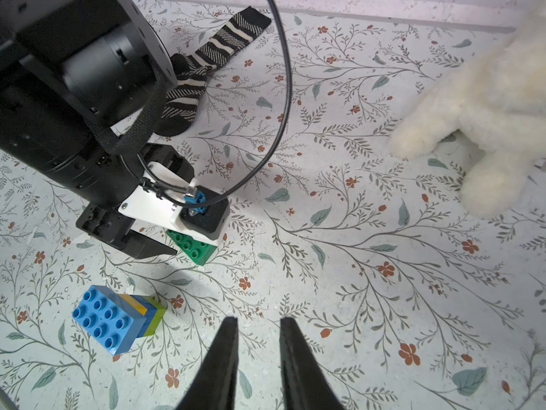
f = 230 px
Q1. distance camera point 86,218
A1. 21.0 cm

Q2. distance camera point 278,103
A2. 37.8 cm

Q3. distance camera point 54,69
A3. 11.8 cm

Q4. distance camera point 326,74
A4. 38.5 cm

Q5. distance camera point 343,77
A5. 37.9 cm

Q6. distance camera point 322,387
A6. 6.5 cm

